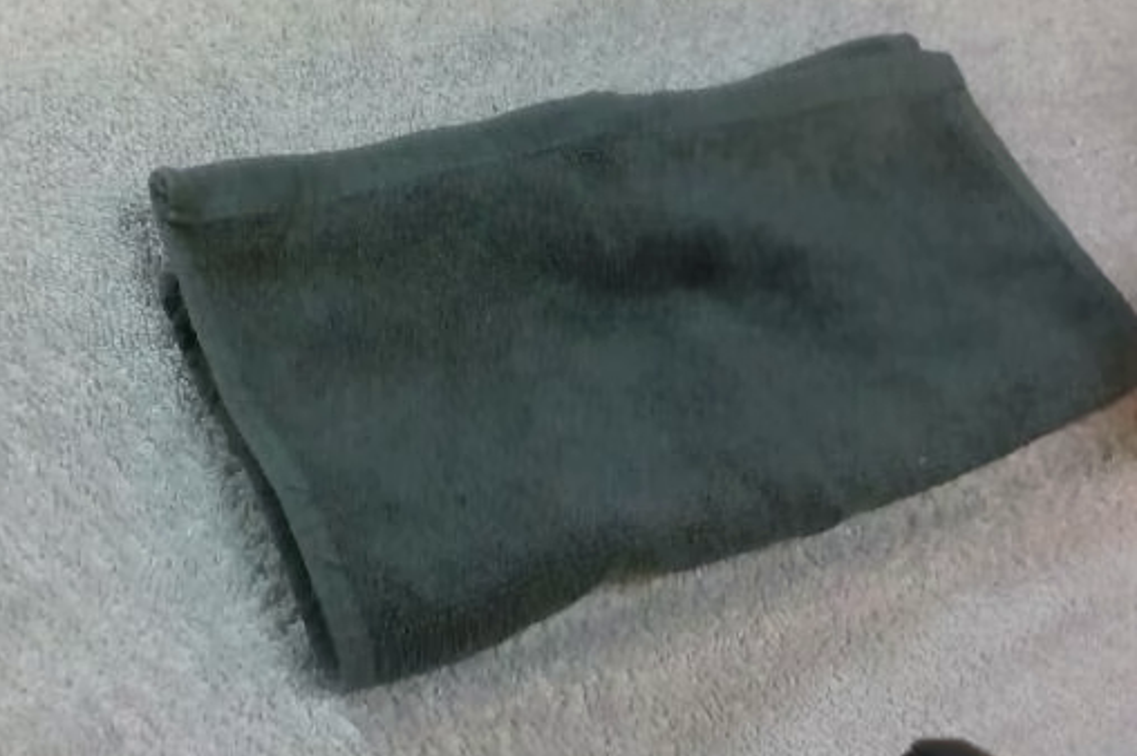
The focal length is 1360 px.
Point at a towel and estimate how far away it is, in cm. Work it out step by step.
Location: (551, 350)
Edges: (574, 99), (735, 554)
Size in the image = √((735 - 574)² + (554 - 99)²) = 483 px
Physical size ≈ 14.3 cm
Distance from the camera = focal length · physical size / size in the image = 1360 · 14.3 / 483 = 40.3 cm
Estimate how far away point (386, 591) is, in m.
0.334
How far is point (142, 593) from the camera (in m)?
0.323
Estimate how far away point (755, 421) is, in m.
0.389
